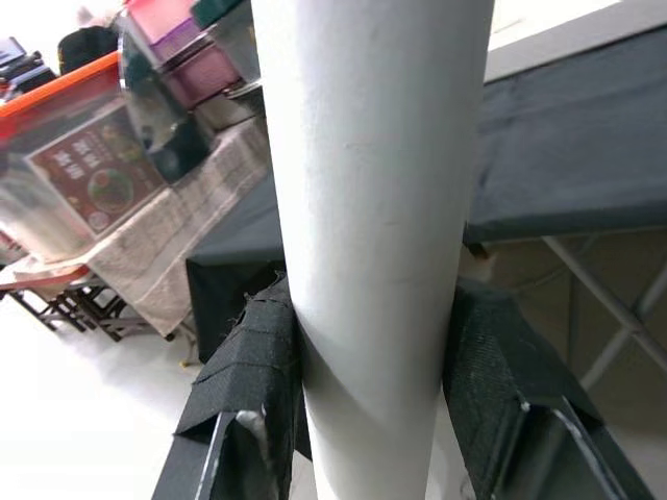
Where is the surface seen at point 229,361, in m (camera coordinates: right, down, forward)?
(-0.018, 0.018, 0.069)

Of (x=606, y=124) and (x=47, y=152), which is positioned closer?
(x=606, y=124)

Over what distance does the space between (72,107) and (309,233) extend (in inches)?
38.21

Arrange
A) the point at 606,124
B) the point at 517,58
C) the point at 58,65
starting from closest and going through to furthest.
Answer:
1. the point at 606,124
2. the point at 517,58
3. the point at 58,65

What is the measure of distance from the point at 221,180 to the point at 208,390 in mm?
1023

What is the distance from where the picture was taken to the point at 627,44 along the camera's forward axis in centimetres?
43.3

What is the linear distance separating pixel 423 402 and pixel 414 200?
46mm

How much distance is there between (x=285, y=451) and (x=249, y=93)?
0.923 metres

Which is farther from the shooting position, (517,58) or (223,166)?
(223,166)

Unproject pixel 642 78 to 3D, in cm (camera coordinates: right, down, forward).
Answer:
(26.1, -14.6, 36.7)

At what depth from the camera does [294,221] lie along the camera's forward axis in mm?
72

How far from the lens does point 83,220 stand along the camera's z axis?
841 millimetres

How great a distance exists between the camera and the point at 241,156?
1.086 meters

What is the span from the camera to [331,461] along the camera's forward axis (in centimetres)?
9.8

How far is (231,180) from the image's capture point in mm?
1060

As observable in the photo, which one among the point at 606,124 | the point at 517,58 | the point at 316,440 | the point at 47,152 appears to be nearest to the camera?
the point at 316,440

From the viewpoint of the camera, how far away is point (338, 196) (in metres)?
0.065

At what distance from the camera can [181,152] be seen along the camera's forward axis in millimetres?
981

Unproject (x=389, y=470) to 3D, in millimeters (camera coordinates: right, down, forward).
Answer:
(11, 50, 95)

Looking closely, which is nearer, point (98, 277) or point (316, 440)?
point (316, 440)

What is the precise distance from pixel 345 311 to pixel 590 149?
1.043ft

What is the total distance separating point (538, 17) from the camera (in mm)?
516
